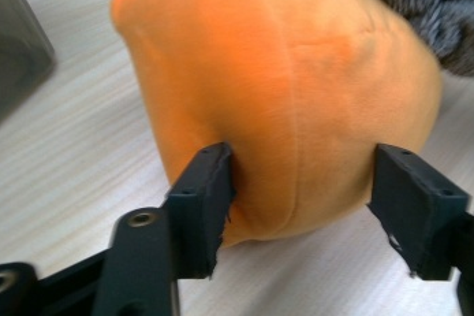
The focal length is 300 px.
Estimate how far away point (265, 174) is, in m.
0.091
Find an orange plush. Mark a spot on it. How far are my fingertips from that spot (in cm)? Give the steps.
Where the fingertips would meet: pixel (302, 171), depth ≈ 11.4 cm
Orange plush: pixel (290, 73), depth ≈ 8.9 cm
Ahead = object depth - fingertip depth = 8.9 - 11.4 = -2.5 cm
Right of the fingertips ≈ -0.6 cm
Down from the fingertips ≈ -3.1 cm
Straight-line distance = √(ahead² + right² + down²) = √((-2.5)² + (-0.6)² + (-3.1)²) = 4.0 cm
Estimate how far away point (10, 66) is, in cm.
17.0
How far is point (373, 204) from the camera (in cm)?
10.0
